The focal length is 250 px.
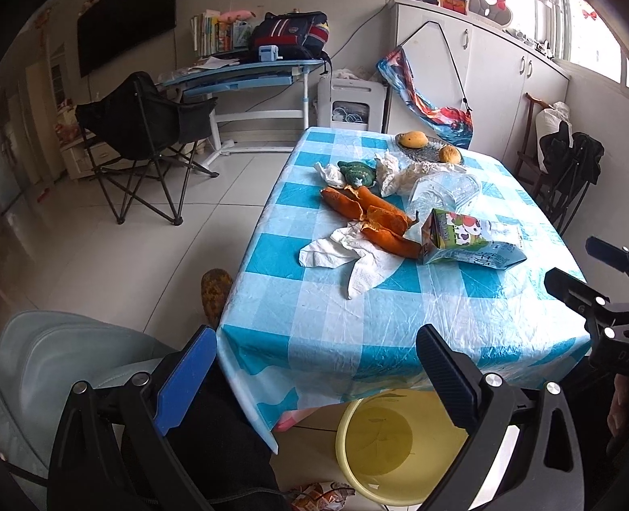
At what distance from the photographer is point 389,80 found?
3.112ft

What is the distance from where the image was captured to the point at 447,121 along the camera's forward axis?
102.2 centimetres

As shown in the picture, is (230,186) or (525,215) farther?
(230,186)

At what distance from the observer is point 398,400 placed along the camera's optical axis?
1.371ft

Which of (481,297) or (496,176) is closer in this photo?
(481,297)

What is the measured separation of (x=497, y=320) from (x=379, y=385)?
0.131 m

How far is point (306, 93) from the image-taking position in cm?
110.7

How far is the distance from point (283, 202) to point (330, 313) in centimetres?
16.4

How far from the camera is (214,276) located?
1.905 feet

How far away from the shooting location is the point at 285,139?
1483mm

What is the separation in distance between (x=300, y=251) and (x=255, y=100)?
1.474 meters

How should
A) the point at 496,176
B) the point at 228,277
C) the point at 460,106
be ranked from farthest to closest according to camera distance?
the point at 460,106
the point at 228,277
the point at 496,176

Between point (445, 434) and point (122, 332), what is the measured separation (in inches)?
26.35

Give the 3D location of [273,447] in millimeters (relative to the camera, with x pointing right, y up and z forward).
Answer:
(-47, -217, 216)

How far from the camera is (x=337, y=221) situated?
0.281 metres

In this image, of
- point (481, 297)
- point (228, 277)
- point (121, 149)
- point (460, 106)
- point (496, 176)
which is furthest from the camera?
point (460, 106)

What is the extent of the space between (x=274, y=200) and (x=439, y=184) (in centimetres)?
20.3

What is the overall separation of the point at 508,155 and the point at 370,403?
5.144 ft

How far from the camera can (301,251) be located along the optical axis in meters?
0.239

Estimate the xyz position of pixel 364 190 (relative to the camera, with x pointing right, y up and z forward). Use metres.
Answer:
(0.061, 0.080, 0.293)

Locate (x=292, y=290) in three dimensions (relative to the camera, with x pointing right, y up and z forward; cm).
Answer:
(-1.9, -3.0, 21.2)

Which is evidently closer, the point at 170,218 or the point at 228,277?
the point at 228,277

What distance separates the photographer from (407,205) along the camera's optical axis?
0.311m
